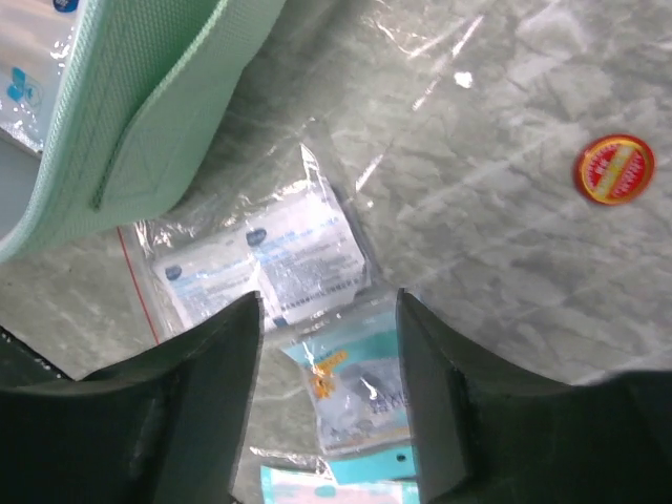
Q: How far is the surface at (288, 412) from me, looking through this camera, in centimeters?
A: I'd estimate 21.9 cm.
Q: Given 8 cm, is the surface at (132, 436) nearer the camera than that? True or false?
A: true
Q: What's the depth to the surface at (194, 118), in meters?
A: It's about 0.148 m away.
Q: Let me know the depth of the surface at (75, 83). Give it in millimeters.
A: That's 99 mm.
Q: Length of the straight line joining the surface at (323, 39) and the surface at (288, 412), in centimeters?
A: About 18.0 cm apart.
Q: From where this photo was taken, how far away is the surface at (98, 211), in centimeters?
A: Maybe 13.5 cm.
